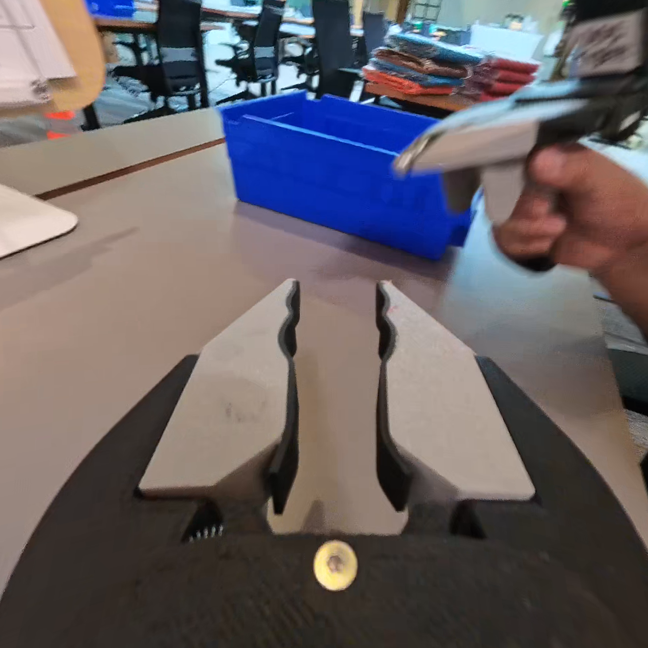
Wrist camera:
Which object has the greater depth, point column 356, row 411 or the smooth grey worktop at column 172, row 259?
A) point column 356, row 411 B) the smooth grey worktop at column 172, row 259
B

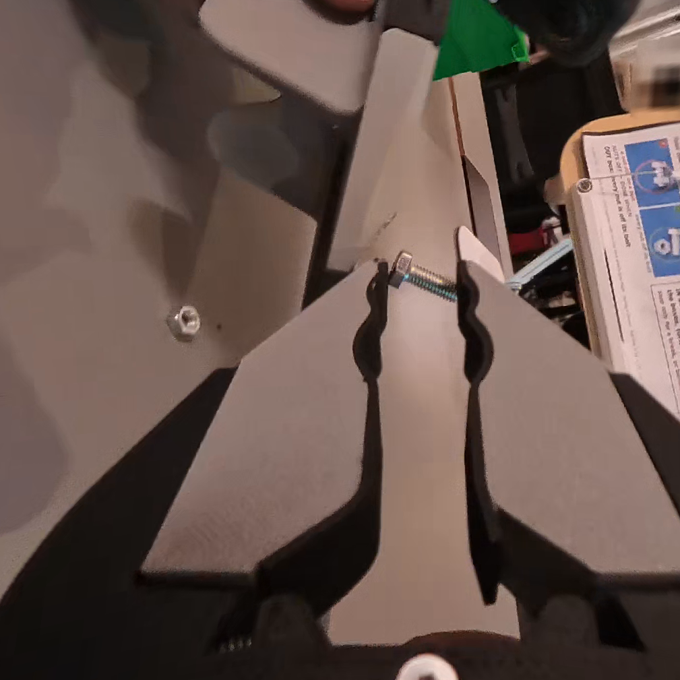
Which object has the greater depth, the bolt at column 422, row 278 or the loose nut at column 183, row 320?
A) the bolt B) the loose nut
B

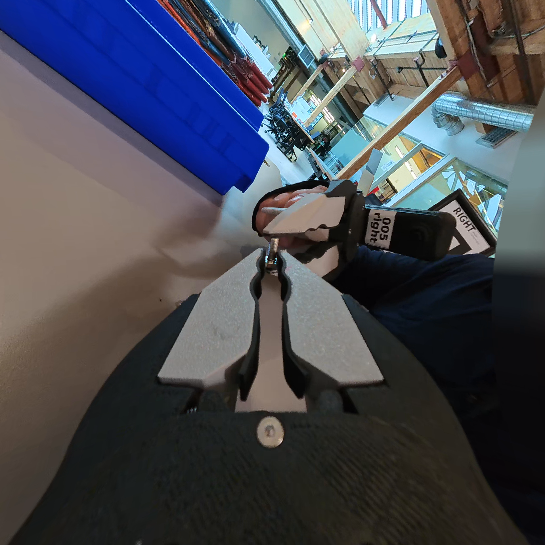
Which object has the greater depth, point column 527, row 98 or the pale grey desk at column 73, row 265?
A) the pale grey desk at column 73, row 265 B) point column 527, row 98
B

